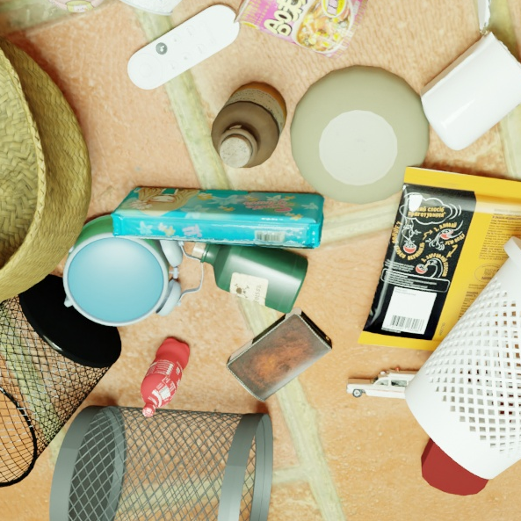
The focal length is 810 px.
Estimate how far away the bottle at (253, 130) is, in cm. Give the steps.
Edges: (248, 82), (248, 167)
Real size ≈ 8.6 cm
Size in pixels = 167 - 82 = 85 px
Distance from the camera = focal length · real size / size in pixels = 810 · 8.6 / 85 = 82.0 cm
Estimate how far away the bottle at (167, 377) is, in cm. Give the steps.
Edges: (178, 339), (146, 417)
Real size ≈ 10.1 cm
Size in pixels = √((178 - 146)² + (417 - 339)²) = 84 px
Distance from the camera = focal length · real size / size in pixels = 810 · 10.1 / 84 = 97.4 cm
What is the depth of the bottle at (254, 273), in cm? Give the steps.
Edges: (184, 243), (300, 287)
Real size ≈ 14.4 cm
Size in pixels = √((300 - 184)² + (287 - 243)²) = 124 px
Distance from the camera = focal length · real size / size in pixels = 810 · 14.4 / 124 = 94.1 cm
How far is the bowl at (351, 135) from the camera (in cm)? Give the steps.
Edges: (289, 134), (429, 134)
Real size ≈ 14.9 cm
Size in pixels = 429 - 289 = 140 px
Distance from the camera = focal length · real size / size in pixels = 810 · 14.9 / 140 = 86.2 cm
